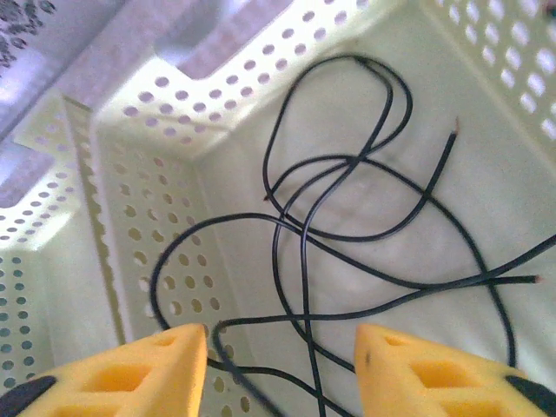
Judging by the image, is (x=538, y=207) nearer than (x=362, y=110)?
Yes

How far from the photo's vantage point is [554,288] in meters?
0.147

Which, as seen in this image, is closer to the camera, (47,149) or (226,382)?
(226,382)

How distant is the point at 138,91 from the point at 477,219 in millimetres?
200

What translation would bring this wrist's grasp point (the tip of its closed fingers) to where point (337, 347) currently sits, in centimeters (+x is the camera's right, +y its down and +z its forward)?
(3.2, 4.0, 9.7)

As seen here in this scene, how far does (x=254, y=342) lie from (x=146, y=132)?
0.511 feet

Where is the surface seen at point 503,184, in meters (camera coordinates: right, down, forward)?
(0.109, -0.013, 0.164)

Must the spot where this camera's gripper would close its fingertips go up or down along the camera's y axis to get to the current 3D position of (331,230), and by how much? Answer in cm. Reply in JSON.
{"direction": "up", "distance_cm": 2.4}

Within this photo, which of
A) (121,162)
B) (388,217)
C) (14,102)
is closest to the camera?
(388,217)

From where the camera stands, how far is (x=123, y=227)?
7.40 inches

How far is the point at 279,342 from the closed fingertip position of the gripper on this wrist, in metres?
0.122

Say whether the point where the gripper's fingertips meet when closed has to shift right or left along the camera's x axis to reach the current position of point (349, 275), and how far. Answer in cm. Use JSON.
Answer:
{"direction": "right", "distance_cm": 4.0}

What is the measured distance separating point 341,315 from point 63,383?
0.150m

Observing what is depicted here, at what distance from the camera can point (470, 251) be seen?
0.166 meters

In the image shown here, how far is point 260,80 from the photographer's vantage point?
0.225m

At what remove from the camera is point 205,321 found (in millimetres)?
200

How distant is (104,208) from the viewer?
18.6cm

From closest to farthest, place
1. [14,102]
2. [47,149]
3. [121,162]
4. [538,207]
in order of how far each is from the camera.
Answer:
[538,207], [121,162], [47,149], [14,102]

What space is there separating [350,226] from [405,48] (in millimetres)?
110

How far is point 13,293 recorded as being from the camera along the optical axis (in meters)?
0.324

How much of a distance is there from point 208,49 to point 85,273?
22.9 centimetres

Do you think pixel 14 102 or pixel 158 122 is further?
pixel 14 102

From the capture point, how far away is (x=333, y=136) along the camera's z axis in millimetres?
214

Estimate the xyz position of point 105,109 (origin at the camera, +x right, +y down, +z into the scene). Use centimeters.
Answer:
(-10.4, -6.2, 20.4)

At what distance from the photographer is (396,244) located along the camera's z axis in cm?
18.4

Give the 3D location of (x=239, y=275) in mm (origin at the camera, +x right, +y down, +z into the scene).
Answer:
(-26, 43, 230)
